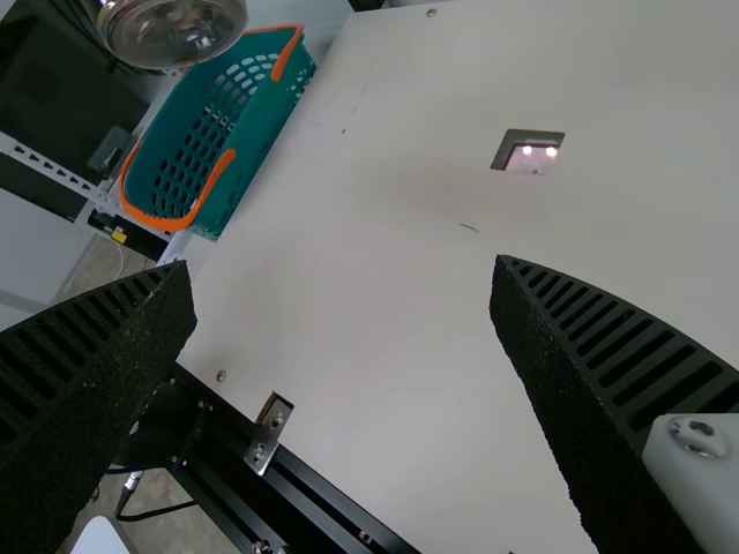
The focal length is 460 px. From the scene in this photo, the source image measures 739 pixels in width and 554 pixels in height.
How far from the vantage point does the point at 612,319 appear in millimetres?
83

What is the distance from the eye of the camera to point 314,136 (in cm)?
65.3

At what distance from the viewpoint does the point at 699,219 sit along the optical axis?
355 mm

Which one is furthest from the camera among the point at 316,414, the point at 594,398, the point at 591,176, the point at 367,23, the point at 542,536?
the point at 367,23

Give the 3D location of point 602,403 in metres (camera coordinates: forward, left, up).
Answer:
(0.070, -0.036, -0.020)

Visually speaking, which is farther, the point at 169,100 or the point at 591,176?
the point at 169,100

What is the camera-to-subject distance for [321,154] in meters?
0.63

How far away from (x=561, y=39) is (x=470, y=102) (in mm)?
115

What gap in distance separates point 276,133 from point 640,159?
505 millimetres

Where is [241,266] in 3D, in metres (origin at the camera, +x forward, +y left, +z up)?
(0.625, 0.177, 0.015)

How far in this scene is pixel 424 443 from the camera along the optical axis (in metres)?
0.40

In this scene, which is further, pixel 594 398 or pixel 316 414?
pixel 316 414

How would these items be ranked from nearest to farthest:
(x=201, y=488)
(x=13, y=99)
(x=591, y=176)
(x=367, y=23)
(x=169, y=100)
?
(x=591, y=176), (x=201, y=488), (x=367, y=23), (x=169, y=100), (x=13, y=99)

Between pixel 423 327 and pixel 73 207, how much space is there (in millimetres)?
1153

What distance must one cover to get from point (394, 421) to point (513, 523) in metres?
0.13

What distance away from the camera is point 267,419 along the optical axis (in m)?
0.50

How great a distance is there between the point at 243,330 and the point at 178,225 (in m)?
0.20

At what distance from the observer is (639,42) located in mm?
444

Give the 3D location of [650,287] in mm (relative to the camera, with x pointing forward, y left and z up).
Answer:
(354, -221, -9)

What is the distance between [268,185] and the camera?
66.6cm

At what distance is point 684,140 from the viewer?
15.15 inches

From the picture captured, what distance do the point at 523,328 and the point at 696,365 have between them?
0.112 ft

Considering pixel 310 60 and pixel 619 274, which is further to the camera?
pixel 310 60
